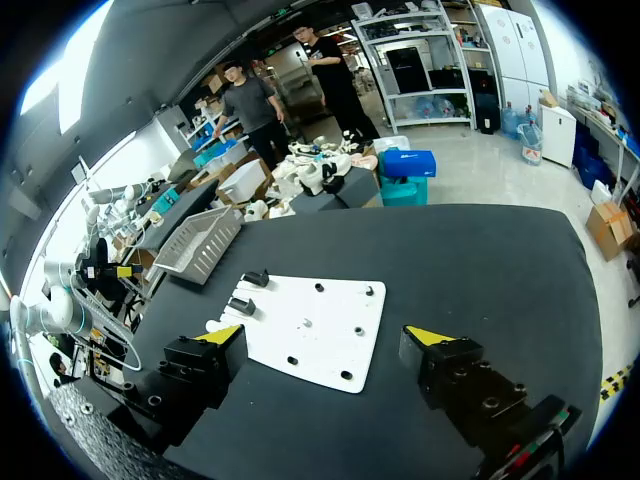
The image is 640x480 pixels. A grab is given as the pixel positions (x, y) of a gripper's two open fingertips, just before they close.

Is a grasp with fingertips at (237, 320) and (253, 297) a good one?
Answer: Yes

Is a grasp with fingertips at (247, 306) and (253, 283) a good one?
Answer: No

